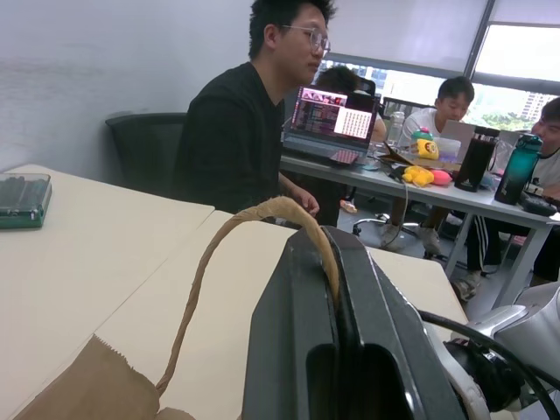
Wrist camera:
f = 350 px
Query: Estimate the distance from the camera to the surface at (534, 328). Roughly is fine.
Result: Approximately 23 cm.
Query: Taking the surface at (318, 246) as the closer one, how much farther is the surface at (485, 183)? Roughly is fine.
Result: The gap is 100 cm.
Query: Quick one: depth of the surface at (532, 203)? Roughly is fine.
Result: 95 cm from the camera.
Query: what's the real distance the surface at (534, 328) to the surface at (371, 158)
Roughly is fine.
Result: About 105 cm.
